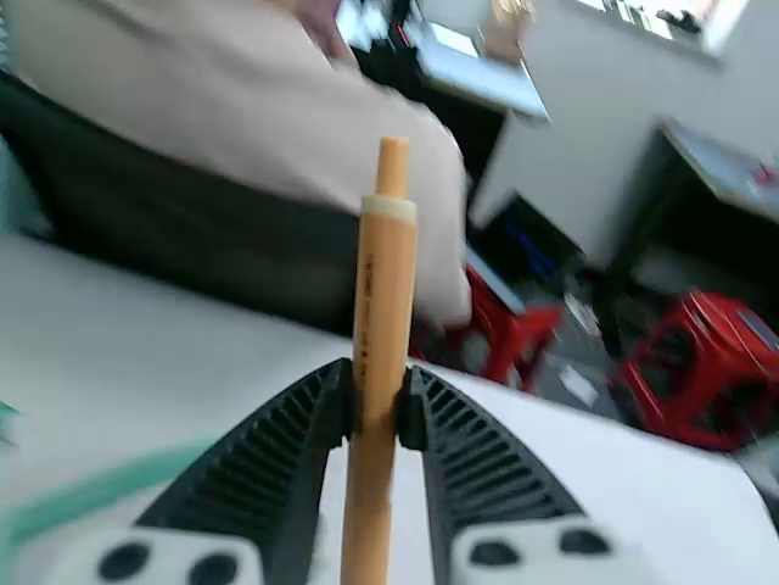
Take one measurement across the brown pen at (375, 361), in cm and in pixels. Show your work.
True span: about 1.2 cm
Endpoints: (353, 360), (404, 363)
Span in the image = sqrt((404 - 353)^2 + (363 - 360)^2) = 51 px
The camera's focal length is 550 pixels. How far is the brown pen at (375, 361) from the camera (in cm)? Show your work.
Depth = focal length * true span / span in the image = 550 * 1.2 / 51 = 12.9 cm
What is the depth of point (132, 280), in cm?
55.5
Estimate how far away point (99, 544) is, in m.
0.07
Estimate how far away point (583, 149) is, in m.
2.31
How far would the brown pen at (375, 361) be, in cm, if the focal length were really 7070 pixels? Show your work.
Depth = focal length * true span / span in the image = 7070 * 1.2 / 51 = 166.4 cm
